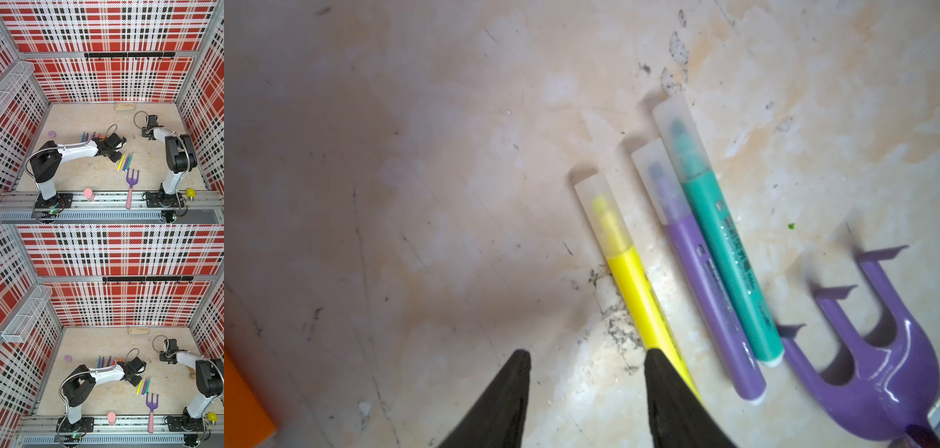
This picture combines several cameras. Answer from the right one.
Need to align with the yellow pen located at <626, 272>: what's my horizontal and vertical correction?
Answer: Slide 19 millimetres to the right and 16 millimetres up.
how far to the purple pen located at <708, 295> from the fingertips
Answer: 67 millimetres.
Does the hand have to go higher or lower in its camera image to point at the teal pen located at <728, 263>?
Answer: That's a move up.
Tell me how much farther the gripper must advance to line up with the teal pen located at <728, 263>.
Answer: Around 37 millimetres to go.
